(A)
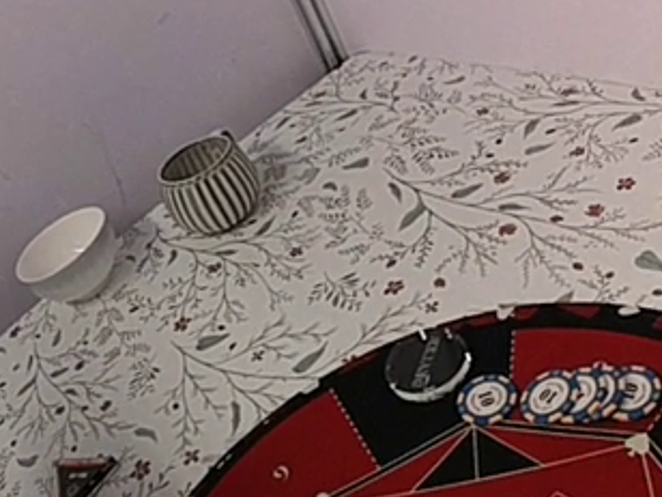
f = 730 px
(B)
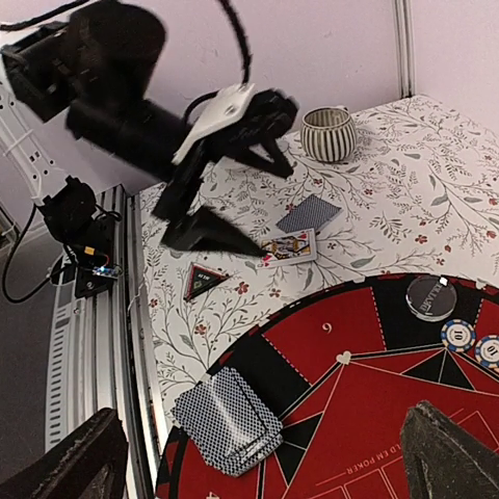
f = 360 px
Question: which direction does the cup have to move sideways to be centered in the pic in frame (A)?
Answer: right

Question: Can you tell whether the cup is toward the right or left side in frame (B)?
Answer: right

